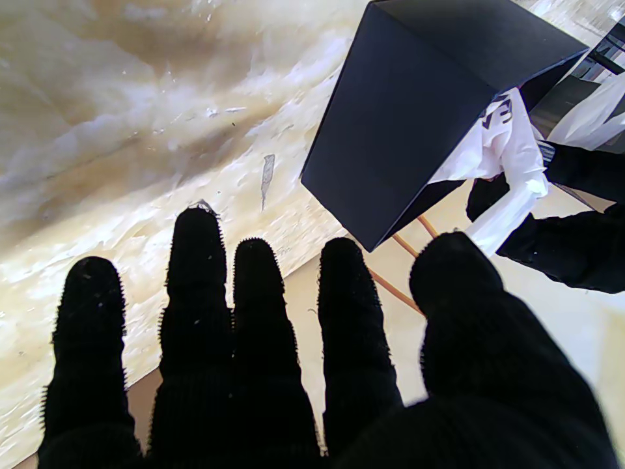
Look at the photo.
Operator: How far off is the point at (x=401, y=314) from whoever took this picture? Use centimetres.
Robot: 51.1 centimetres
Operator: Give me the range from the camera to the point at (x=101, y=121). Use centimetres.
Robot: 12.1 centimetres
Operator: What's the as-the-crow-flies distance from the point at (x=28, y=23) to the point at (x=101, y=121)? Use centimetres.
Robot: 3.8 centimetres
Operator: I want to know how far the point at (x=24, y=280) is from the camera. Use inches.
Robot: 6.0 inches
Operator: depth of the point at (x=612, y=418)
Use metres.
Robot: 0.463 metres
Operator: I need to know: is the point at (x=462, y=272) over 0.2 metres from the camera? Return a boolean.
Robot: false
